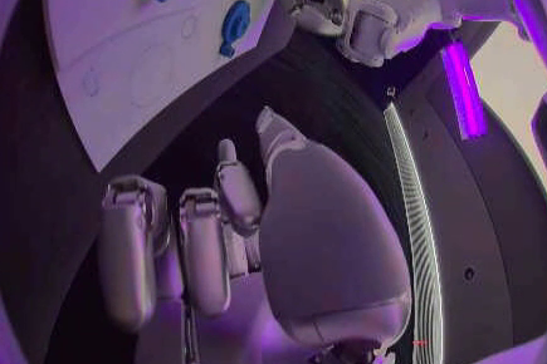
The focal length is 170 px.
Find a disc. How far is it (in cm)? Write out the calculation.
Position in the image: (237, 21)
Edge pixels: (220, 53), (246, 1)
Size in pixels = √((246 − 220)² + (53 − 1)²) = 58 px
Physical size ≈ 8.0 cm
Distance = focal length × physical size / size in pixels = 170 × 8.0 / 58 = 23.4 cm
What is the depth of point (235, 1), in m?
0.199
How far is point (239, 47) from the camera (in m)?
0.316
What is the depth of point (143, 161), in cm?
21.7
